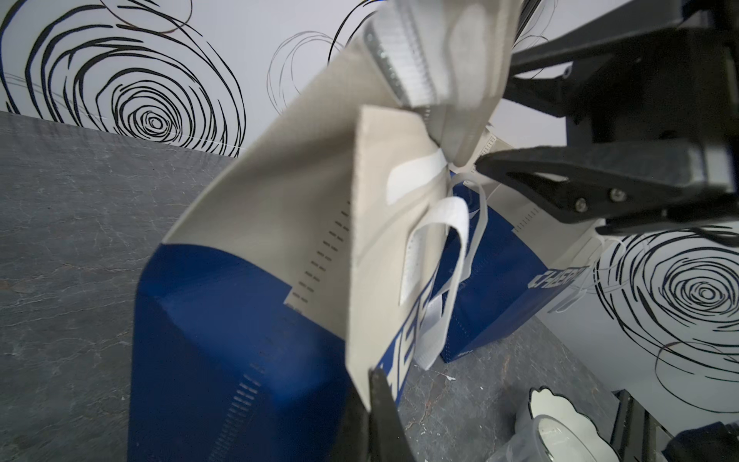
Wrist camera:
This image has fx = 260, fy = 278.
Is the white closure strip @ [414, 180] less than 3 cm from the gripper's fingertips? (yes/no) no
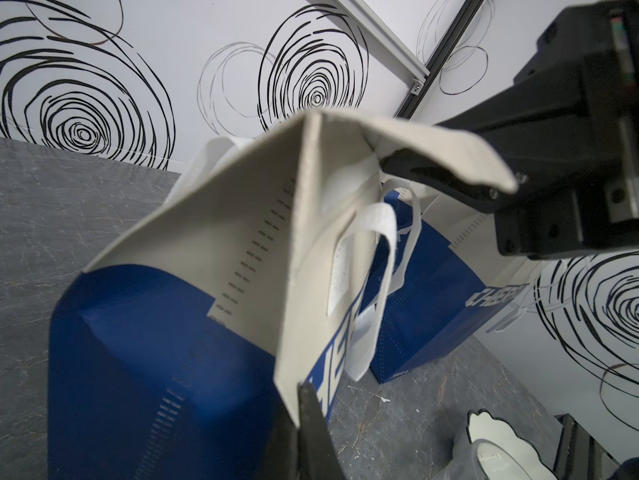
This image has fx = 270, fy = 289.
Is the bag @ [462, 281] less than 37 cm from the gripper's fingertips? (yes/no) yes
